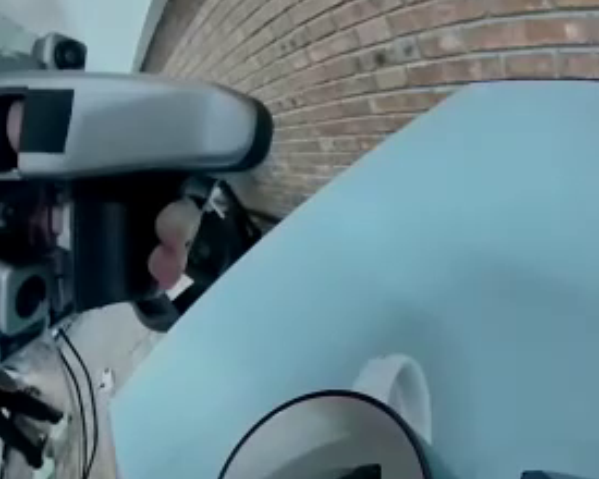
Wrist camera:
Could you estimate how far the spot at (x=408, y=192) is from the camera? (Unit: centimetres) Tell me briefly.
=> Somewhere near 37.2 centimeters.
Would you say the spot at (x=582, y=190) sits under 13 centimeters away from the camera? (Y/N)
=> N.
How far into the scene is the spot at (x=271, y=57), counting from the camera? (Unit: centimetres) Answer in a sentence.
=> The camera is 118.5 centimeters from the spot at (x=271, y=57).
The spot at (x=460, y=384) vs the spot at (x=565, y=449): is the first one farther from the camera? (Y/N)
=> Y.
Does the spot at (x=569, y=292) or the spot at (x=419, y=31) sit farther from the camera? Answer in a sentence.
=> The spot at (x=419, y=31) is farther.
